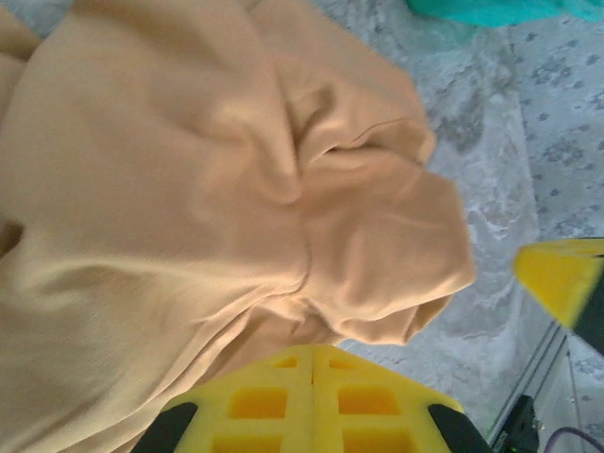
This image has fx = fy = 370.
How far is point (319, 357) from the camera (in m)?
0.082
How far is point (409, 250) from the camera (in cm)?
14.6
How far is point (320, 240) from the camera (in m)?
0.136
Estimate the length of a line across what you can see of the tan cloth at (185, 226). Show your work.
True span ≈ 16.1 cm
Edges: (7, 226), (465, 226)
Span in the image = 465 − 7 = 458 px
